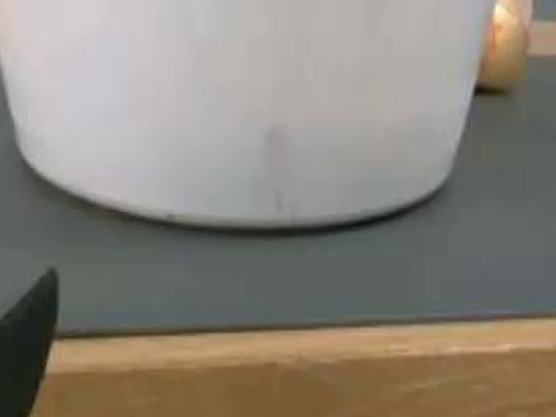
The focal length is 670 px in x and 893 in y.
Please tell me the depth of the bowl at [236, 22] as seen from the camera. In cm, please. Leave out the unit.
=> 21.3
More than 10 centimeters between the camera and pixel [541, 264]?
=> yes
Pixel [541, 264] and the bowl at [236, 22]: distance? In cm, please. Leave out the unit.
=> 13.3
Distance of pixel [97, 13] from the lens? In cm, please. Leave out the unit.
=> 21.3
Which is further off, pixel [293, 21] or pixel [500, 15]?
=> pixel [500, 15]
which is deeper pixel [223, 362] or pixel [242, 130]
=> pixel [242, 130]
